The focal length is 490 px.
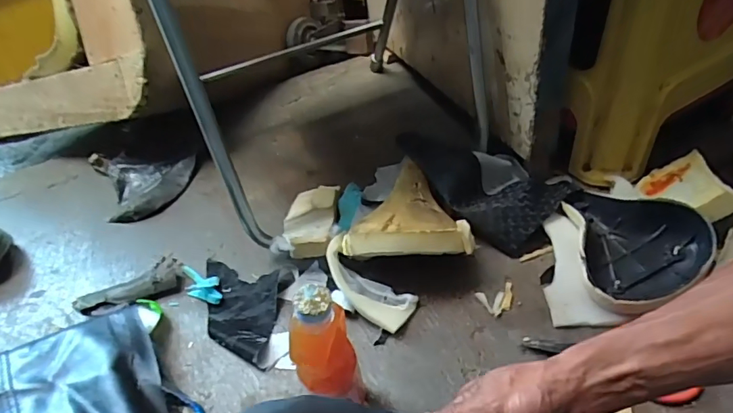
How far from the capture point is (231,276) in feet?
2.473

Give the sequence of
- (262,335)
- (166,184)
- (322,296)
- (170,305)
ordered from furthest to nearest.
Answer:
1. (166,184)
2. (170,305)
3. (262,335)
4. (322,296)

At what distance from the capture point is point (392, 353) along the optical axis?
0.637 meters

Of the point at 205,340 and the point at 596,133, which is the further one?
the point at 596,133

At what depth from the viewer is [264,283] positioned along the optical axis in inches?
28.53

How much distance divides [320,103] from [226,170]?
1.377ft

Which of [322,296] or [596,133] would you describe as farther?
[596,133]

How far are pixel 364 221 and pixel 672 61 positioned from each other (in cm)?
49.3

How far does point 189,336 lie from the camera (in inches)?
26.98

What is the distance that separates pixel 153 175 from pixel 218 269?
0.919 feet

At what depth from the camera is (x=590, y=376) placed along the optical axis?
0.385 m

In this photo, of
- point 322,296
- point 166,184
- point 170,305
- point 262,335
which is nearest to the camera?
point 322,296

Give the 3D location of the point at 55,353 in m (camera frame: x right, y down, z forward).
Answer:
(-0.394, 0.186, 0.620)

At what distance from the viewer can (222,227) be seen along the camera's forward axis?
0.846 meters

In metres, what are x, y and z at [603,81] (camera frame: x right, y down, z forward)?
(0.353, -0.186, 0.731)

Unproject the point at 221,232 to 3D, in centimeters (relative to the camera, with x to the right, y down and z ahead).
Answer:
(-24.7, 4.4, 83.4)

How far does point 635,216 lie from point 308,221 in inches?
18.61

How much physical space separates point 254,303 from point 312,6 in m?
0.794

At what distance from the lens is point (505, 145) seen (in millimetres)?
830

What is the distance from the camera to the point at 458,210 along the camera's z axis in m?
0.732

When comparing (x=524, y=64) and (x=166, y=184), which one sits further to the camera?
(x=166, y=184)

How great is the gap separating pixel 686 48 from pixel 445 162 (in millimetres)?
371

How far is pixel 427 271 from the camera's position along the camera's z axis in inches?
28.47
